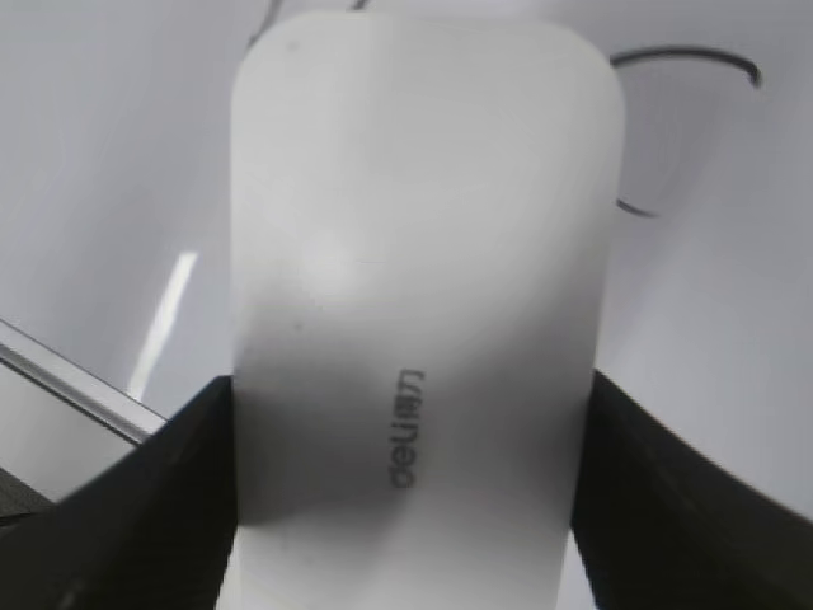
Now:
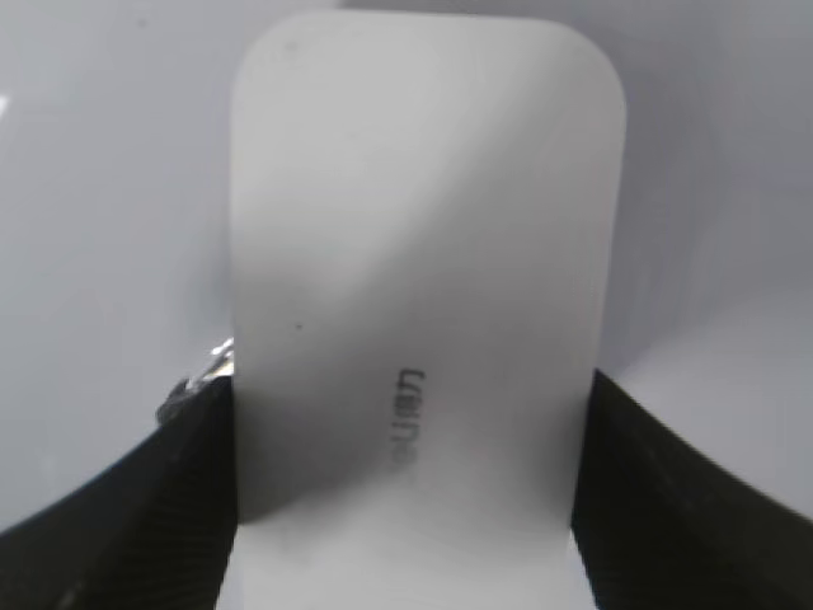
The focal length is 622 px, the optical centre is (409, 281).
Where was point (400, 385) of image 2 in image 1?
moved
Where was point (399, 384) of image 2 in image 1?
moved
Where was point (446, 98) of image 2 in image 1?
out of view
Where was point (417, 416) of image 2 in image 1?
moved
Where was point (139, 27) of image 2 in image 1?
out of view
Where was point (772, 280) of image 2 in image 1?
out of view
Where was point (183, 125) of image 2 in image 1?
out of view
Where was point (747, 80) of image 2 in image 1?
out of view
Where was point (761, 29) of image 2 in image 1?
out of view
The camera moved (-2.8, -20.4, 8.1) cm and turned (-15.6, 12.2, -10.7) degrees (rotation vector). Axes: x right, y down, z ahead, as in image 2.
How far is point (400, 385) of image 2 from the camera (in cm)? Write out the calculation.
In image 1: it moved, so can't triangulate
Depth by eye ≈ 10.7 cm
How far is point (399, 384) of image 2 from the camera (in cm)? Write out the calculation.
In image 1: it moved, so can't triangulate
Depth by eye ≈ 10.7 cm
